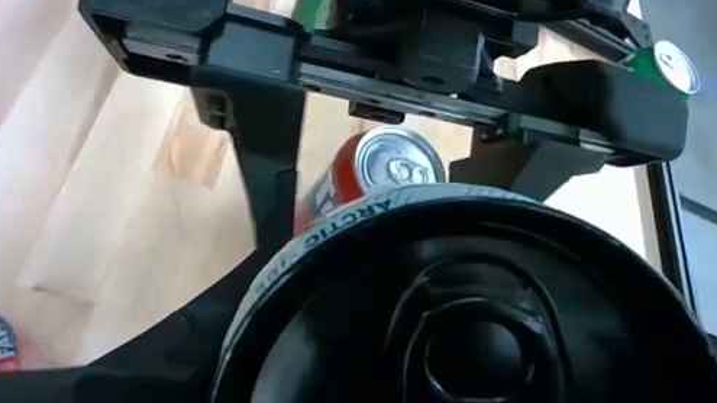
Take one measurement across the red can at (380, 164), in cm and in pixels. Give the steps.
Actual size ≈ 7.8 cm
Edges: (309, 190), (432, 146)
Size in the image = √((432 − 309)² + (190 − 146)²) = 131 px
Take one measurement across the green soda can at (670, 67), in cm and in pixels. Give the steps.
Actual size ≈ 6.5 cm
Edges: (639, 50), (700, 83)
Size in the image = √((700 − 639)² + (83 − 50)²) = 69 px
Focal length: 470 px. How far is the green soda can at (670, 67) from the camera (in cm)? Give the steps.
Depth = focal length × actual size ÷ size in the image = 470 × 6.5 ÷ 69 = 44.3 cm
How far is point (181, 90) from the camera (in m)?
0.354
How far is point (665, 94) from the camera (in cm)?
15.4
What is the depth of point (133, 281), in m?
0.290
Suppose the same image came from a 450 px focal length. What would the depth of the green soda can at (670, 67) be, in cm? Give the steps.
Depth = focal length × actual size ÷ size in the image = 450 × 6.5 ÷ 69 = 42.4 cm
